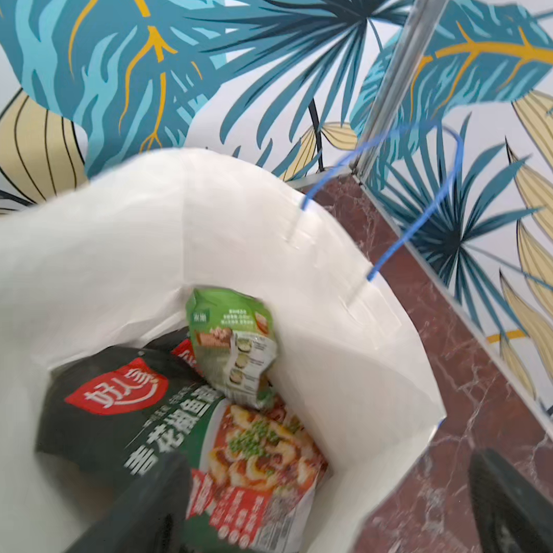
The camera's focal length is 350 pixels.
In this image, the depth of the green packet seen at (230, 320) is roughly 0.385 m.
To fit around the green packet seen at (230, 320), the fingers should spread 0.093 m.
